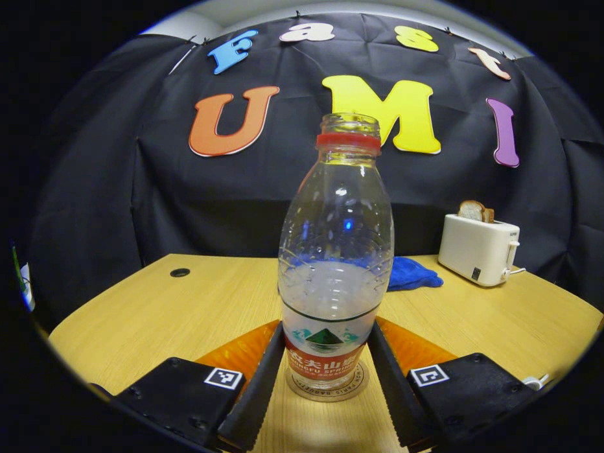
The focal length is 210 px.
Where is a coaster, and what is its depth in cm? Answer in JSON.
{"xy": [351, 389], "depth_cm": 13.7}
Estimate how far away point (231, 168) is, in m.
0.475
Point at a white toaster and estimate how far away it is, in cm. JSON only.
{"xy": [477, 247], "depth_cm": 35.8}
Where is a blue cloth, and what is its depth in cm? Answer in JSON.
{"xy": [411, 277], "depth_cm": 37.7}
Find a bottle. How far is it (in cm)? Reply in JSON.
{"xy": [337, 232], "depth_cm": 8.6}
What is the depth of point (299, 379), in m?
0.133
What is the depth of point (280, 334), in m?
0.121
